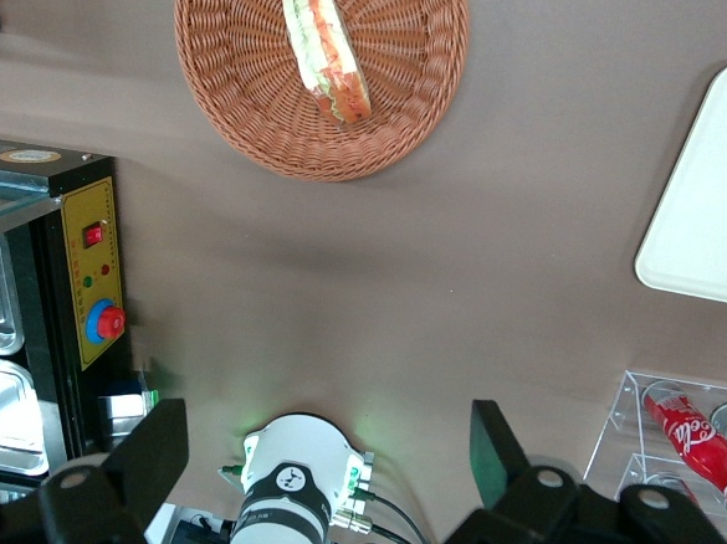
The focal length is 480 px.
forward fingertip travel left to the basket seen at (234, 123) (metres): 0.39
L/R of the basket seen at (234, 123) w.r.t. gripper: left
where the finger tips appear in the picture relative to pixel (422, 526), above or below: above
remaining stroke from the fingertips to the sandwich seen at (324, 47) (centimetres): 30
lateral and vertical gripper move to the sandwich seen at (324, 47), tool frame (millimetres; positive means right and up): (-25, 188)
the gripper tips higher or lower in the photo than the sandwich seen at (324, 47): lower
